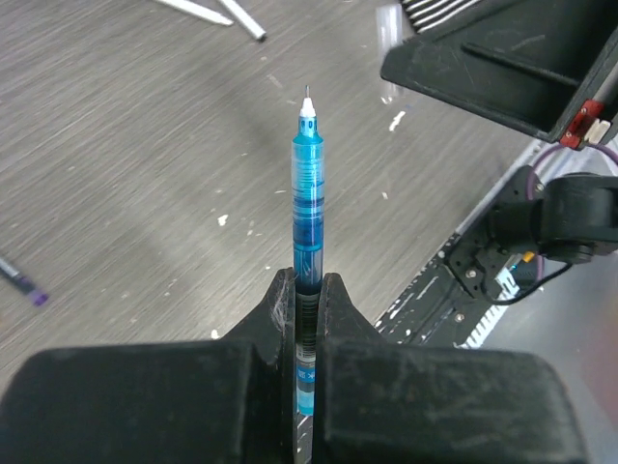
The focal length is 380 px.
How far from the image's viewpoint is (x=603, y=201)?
14.14 inches

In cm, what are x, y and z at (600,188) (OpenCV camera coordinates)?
(28.1, -4.4, 36.2)

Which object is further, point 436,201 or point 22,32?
point 436,201

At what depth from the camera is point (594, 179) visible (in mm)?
366

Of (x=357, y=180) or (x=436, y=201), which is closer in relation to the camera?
(x=357, y=180)

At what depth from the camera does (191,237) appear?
344 millimetres

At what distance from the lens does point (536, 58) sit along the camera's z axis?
15.8 cm

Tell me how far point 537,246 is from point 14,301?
504mm

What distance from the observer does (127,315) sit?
32.0 cm

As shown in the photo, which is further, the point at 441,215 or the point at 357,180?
the point at 441,215

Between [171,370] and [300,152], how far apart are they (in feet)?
0.26

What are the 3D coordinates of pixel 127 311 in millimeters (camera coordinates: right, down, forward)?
(-154, 66, 320)

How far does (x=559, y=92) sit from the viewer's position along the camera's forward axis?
15.8 centimetres

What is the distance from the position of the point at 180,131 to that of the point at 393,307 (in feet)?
0.94

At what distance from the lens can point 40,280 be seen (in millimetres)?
297

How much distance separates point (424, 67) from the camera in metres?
0.17

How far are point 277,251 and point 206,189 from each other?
90 millimetres

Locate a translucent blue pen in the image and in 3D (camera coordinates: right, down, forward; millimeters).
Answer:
(307,188), at (-1, -13, 109)
